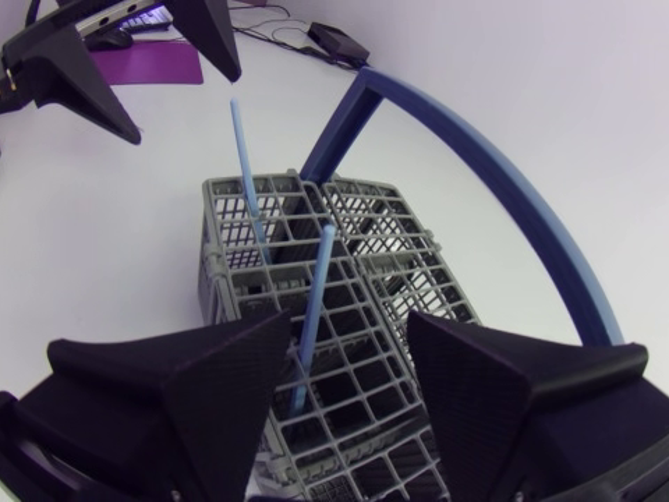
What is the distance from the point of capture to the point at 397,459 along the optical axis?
0.122 metres

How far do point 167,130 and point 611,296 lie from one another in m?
0.802

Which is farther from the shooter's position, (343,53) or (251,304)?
(343,53)

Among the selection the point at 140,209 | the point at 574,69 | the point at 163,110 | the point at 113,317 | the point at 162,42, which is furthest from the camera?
the point at 162,42

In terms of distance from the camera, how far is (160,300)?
0.234 m

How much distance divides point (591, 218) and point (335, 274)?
0.576 metres

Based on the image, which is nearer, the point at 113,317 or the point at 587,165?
the point at 113,317

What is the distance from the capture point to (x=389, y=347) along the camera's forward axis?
0.150 m

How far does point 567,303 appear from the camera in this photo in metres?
0.074

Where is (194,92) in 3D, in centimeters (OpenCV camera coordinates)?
(-23.3, -25.3, 43.5)

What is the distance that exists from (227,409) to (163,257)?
230 millimetres

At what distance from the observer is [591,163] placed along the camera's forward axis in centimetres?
44.1

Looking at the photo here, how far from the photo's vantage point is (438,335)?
93mm

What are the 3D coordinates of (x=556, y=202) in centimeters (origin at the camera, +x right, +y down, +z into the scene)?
(44.8, -9.3, 52.1)

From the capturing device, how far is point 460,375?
0.076 m

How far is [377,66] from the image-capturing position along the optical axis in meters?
0.885

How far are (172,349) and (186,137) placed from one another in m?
0.381

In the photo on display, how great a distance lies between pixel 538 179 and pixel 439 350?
625 millimetres

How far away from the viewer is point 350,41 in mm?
847

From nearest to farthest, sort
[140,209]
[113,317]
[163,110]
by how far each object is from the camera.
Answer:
[113,317] → [140,209] → [163,110]

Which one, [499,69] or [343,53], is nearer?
[499,69]

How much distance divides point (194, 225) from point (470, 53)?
0.725 m

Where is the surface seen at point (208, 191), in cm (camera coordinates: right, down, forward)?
(-7.1, -3.2, 16.5)
